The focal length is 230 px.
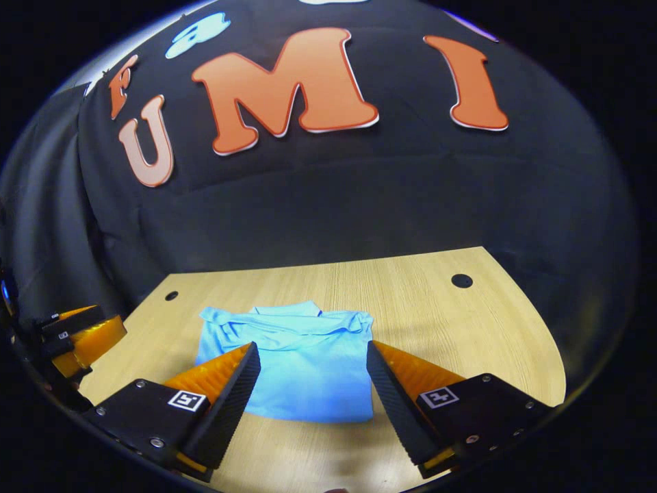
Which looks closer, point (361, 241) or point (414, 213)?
point (414, 213)

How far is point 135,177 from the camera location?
43.2 centimetres

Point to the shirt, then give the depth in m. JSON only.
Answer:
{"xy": [297, 374], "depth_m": 0.286}

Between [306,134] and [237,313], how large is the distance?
1.480ft

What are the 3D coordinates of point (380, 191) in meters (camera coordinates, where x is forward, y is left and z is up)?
(0.430, -0.107, 0.128)

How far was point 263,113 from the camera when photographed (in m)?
0.333

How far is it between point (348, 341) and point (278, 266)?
1.120 ft

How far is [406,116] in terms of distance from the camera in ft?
1.050

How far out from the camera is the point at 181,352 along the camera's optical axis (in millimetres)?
330

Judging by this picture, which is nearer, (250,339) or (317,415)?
(317,415)

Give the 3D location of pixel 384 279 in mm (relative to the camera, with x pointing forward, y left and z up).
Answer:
(481, -127, -84)

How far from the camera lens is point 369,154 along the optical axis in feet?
1.246

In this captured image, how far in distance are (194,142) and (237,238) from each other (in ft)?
1.006

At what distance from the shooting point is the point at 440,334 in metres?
0.312

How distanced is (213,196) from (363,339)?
18.86 inches

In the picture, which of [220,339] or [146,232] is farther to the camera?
[146,232]

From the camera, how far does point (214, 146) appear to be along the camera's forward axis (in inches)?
14.97

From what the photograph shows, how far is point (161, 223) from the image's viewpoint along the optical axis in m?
0.530
